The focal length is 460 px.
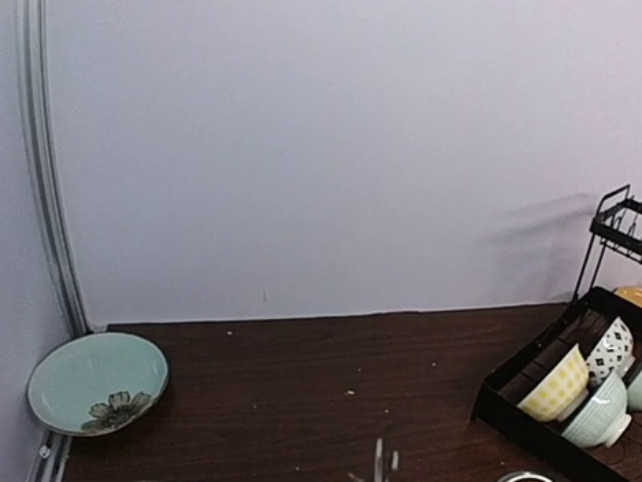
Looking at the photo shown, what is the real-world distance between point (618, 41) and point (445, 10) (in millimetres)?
312

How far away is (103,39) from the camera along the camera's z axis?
1.712 feet

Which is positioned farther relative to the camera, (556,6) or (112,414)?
(556,6)

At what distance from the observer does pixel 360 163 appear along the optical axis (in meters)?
0.642

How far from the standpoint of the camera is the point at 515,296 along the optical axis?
78.6cm

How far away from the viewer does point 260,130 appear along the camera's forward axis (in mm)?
606

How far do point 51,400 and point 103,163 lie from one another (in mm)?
320

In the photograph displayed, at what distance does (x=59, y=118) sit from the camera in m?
0.553

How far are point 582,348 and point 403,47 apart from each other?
0.540m

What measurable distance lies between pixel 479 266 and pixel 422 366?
0.216 metres

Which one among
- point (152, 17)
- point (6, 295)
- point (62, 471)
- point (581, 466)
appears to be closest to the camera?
point (581, 466)

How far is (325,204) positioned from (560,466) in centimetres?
46.5

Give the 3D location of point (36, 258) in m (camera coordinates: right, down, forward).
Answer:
(-0.404, 0.017, 0.570)

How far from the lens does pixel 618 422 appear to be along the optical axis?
0.422m

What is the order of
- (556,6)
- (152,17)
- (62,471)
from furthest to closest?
(556,6), (152,17), (62,471)

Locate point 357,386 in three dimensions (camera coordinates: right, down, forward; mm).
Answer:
(48, 194, 592)

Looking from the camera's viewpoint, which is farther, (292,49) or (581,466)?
(292,49)

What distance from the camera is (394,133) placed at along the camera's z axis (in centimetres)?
63.0

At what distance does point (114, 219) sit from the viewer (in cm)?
62.6

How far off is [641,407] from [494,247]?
1.163 feet

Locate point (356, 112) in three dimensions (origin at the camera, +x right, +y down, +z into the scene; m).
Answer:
(0.046, -0.174, 0.611)

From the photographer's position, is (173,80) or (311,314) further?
(311,314)

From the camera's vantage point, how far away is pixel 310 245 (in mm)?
685
